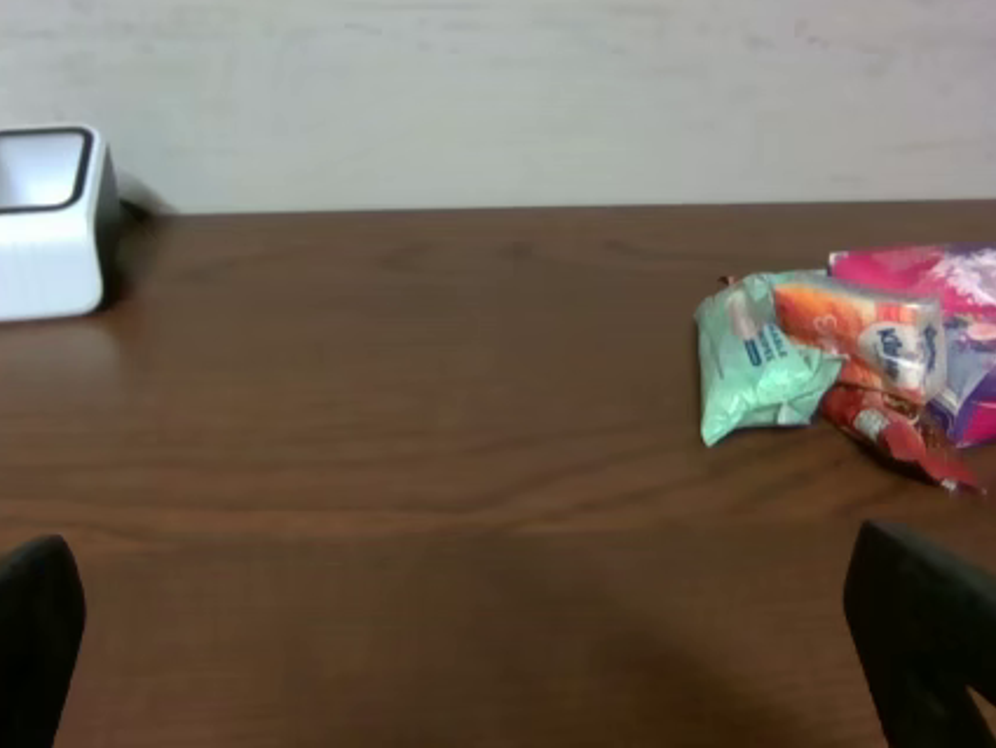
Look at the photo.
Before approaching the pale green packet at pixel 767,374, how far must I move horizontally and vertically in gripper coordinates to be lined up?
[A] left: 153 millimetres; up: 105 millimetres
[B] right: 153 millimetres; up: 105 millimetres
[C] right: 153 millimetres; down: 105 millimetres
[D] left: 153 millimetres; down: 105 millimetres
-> C
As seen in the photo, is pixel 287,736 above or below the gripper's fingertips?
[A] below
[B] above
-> A
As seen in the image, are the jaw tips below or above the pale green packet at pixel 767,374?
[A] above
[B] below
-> B
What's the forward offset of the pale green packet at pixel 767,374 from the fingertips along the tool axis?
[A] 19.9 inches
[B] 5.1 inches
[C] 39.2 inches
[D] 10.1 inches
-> D
